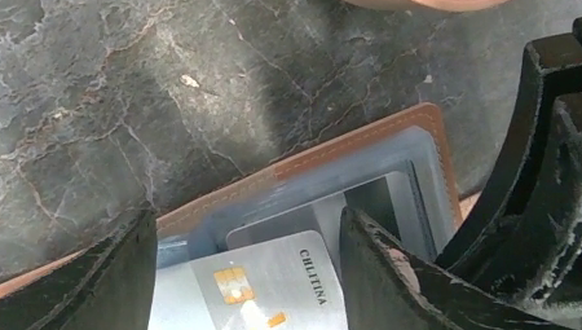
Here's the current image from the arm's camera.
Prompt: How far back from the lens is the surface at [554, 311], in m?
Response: The camera is 0.110 m from the surface at [554, 311].

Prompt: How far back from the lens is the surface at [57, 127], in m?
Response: The camera is 0.143 m from the surface at [57, 127].

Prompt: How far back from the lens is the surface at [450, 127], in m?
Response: The camera is 0.194 m from the surface at [450, 127].

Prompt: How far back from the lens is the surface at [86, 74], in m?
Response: The camera is 0.143 m from the surface at [86, 74].

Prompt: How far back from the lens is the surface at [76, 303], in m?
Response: The camera is 0.084 m from the surface at [76, 303].

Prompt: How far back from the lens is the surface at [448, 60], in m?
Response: The camera is 0.187 m from the surface at [448, 60].

